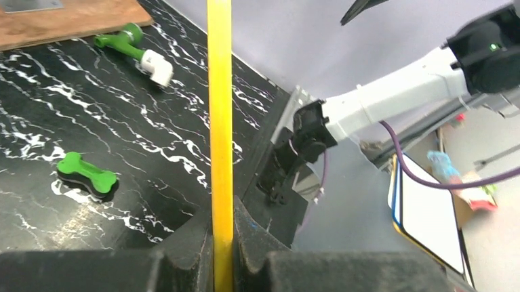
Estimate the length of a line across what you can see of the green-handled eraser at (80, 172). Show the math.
Physical size: about 7.5 cm
Opposite edges: (60, 161), (111, 189)
Size in the image = sqrt((111 - 60)^2 + (189 - 161)^2) = 58 px
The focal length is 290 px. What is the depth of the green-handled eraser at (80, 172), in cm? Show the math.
Depth = focal length * physical size / size in the image = 290 * 7.5 / 58 = 37.5 cm
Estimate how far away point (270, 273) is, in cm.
3.2
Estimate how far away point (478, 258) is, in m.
1.989
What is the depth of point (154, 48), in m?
0.617
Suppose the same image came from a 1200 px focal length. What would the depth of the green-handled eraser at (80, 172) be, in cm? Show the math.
Depth = focal length * physical size / size in the image = 1200 * 7.5 / 58 = 155.2 cm
